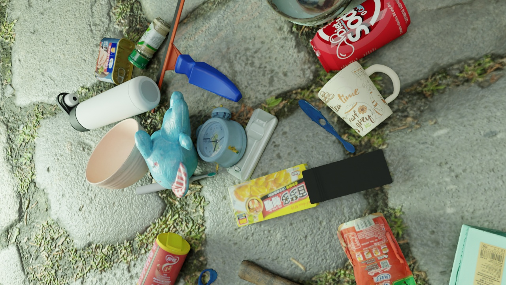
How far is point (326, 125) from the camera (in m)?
0.612
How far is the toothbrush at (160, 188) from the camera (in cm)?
72.6
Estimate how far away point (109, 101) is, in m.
0.719
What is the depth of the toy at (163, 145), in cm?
65.3
